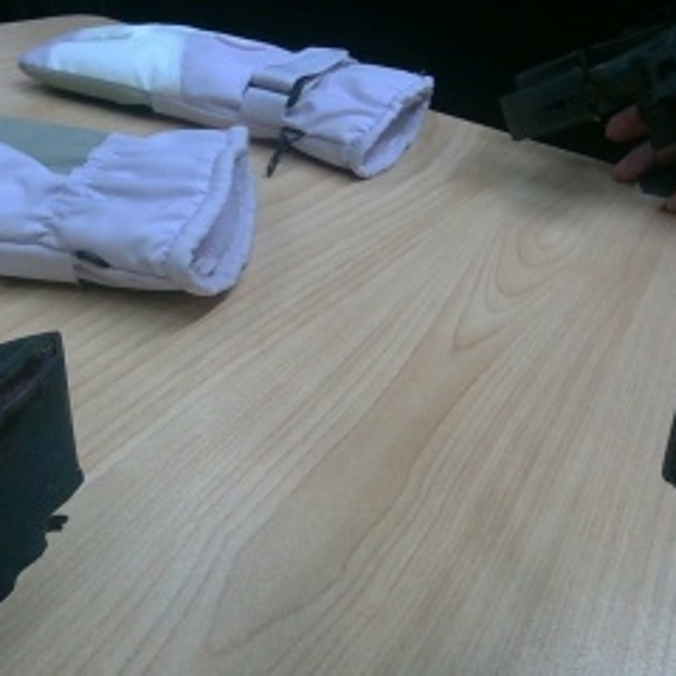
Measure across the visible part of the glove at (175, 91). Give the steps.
True span ≈ 24.1 cm
Endpoints: (22, 69), (418, 128)
Span in the image = √((418 − 22)² + (128 − 69)²) = 400 px
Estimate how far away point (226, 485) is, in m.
0.157
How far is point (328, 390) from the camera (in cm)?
19.0
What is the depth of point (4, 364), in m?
0.078
